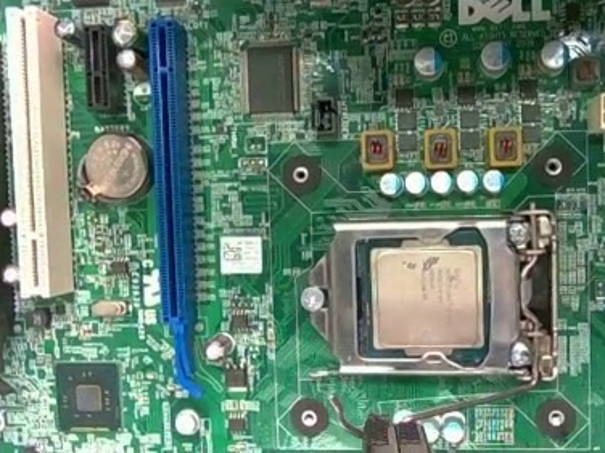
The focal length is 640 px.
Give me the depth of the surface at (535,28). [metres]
0.183 metres from the camera.
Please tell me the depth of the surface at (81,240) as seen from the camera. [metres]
About 0.212 metres from the camera.
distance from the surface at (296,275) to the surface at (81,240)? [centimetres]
Just about 7.1 centimetres.
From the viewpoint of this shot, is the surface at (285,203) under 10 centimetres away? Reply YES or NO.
NO
